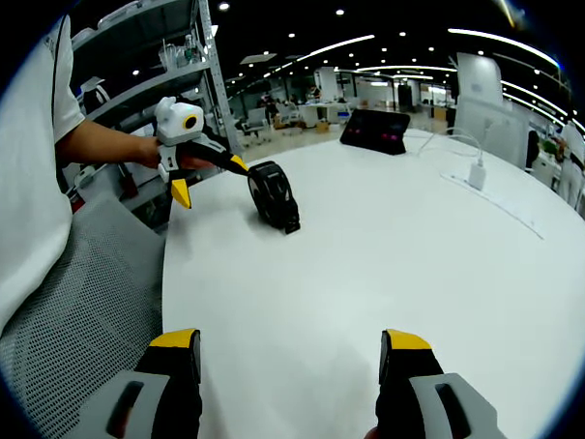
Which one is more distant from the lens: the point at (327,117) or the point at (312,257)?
point at (327,117)

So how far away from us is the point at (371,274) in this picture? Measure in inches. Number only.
7.8

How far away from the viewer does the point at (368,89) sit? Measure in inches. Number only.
173.7

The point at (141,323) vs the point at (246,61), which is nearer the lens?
point at (141,323)

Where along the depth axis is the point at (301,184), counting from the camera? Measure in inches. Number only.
16.6

